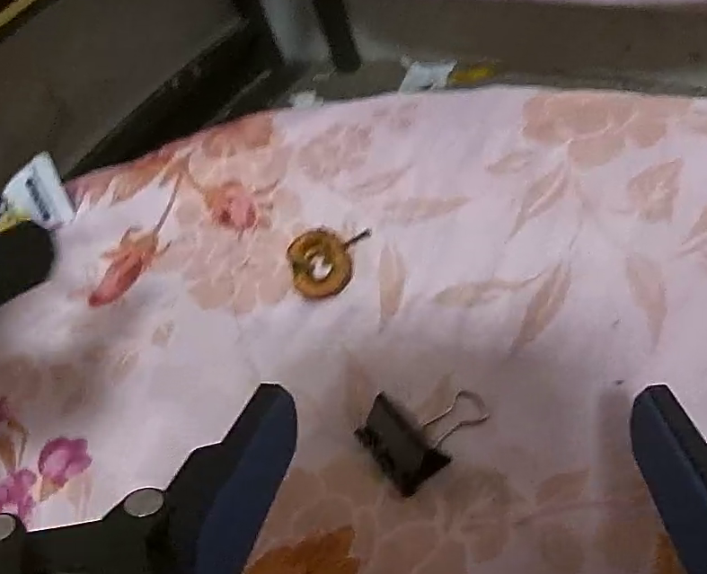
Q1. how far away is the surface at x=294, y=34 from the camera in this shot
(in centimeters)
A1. 132.9 centimeters

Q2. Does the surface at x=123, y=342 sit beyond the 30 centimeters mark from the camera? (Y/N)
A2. N

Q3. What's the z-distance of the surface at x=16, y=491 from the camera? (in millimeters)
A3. 160 millimeters

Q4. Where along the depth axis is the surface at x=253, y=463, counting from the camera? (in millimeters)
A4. 95 millimeters

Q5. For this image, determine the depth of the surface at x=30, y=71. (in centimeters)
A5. 96.1 centimeters

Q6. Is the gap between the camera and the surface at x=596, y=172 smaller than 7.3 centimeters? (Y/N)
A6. N

